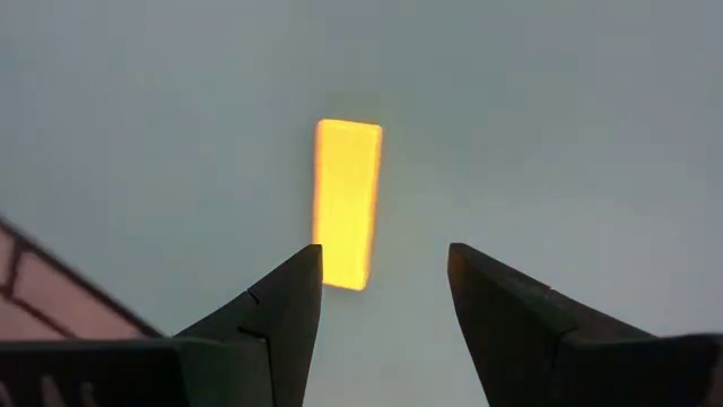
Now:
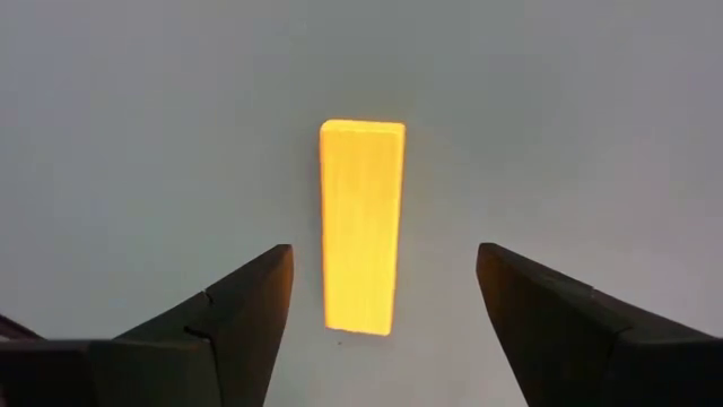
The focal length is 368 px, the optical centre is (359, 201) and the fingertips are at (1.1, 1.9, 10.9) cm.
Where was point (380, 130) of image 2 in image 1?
[362, 130]
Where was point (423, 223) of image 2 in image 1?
[395, 204]
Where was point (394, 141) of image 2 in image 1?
[373, 140]
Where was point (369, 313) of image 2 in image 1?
[349, 273]
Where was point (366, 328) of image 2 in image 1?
[346, 284]
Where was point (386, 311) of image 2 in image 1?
[362, 267]
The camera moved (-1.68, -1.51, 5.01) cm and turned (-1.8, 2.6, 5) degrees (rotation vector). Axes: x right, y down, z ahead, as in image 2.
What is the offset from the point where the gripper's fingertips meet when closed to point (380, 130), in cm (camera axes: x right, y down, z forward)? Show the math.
Same point in image 1: (362, 130)
Lens distortion: small
Without the rotation = (362, 130) rotated by (1.8, -2.6, -5) degrees = (339, 119)
Parallax in x = 339 − 380 = -41 px
Pixels from centre = 339 − 359 = -20 px
Depth = (focal length × move right − pixels from centre × move ahead) ÷ parallax = (368 × (-1.68) − (-20) × 5.01) ÷ (-41) = (-618.24 − (-100.2)) ÷ (-41) = -518.04 ÷ (-41) = 12.6 cm
Right of the camera = (x − centre x) × depth ÷ focal length = (380 − 359) × 12.6 ÷ 368 = 0.7 cm
Down from the camera = (y − centre y) × depth ÷ focal length = (130 − 201) × 12.6 ÷ 368 = -2.4 cm
From the fingertips = (right, down, depth) − fingertips = (0.7, -2.4, 12.6) − (1.1, 1.9, 10.9) = (-0.4, -4.3, 1.7) cm
Between the fingers? no
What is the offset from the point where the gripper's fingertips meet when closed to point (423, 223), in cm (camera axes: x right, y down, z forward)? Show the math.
Same point in image 1: (395, 204)
Lens distortion: small
Without the rotation = (395, 204) rotated by (1.8, -2.6, -5) degrees = (378, 190)
Parallax in x = 378 − 423 = -45 px
Pixels from centre = 378 − 359 = 19 px
Depth = (focal length × move right − pixels from centre × move ahead) ÷ parallax = (368 × (-1.68) − 19 × 5.01) ÷ (-45) = (-618.24 − 95.19) ÷ (-45) = -713.43 ÷ (-45) = 15.9 cm
Right of the camera = (x − centre x) × depth ÷ focal length = (423 − 359) × 15.9 ÷ 368 = 2.8 cm
Down from the camera = (y − centre y) × depth ÷ focal length = (223 − 201) × 15.9 ÷ 368 = 1.0 cm
From the fingertips = (right, down, depth) − fingertips = (2.8, 1.0, 15.9) − (1.1, 1.9, 10.9) = (1.7, -0.9, 5.0) cm
Between the fingers? no
